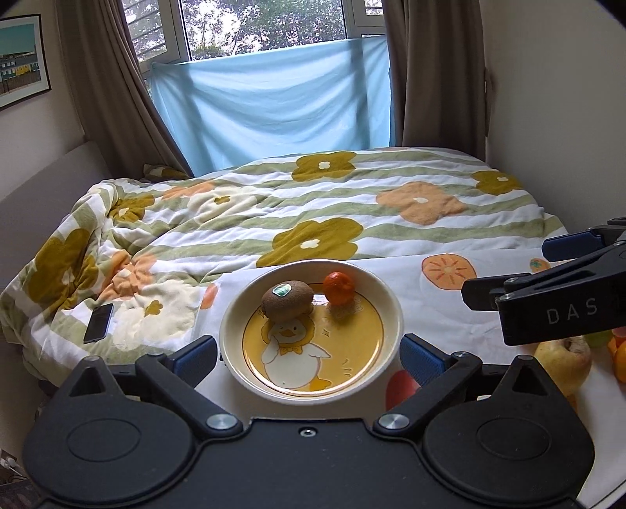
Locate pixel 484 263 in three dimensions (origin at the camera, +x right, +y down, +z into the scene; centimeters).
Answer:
(26.2, -1.2, 37.8)

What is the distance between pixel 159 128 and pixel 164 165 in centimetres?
23.3

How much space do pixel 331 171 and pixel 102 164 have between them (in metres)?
1.229

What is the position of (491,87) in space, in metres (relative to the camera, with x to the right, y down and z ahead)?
(0.909, -0.906, 1.013)

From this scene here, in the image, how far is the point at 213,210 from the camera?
0.979 m

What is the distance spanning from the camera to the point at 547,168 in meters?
0.828

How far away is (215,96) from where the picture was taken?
129.2cm

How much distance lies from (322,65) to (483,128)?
2.925 ft

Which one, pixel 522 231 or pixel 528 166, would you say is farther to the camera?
pixel 528 166

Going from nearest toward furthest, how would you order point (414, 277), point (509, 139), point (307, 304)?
point (307, 304) → point (414, 277) → point (509, 139)

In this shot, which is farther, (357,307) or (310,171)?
(310,171)

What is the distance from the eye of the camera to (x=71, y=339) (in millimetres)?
563

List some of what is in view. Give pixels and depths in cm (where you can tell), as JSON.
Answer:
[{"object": "small tangerine", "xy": [338, 288], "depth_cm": 33.2}, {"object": "cream plate", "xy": [242, 376], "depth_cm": 26.2}, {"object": "brown kiwi", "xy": [287, 301], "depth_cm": 31.9}, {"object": "dark phone", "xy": [98, 323], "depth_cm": 63.0}, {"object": "flowered quilt", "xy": [332, 203], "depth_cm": 90.9}, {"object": "yellow-green apple", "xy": [563, 364]}]

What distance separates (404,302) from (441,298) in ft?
0.161

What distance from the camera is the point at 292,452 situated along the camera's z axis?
53 millimetres

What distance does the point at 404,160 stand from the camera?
42.92 inches

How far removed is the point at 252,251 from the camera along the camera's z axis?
0.794 meters

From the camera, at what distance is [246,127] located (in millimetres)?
1412
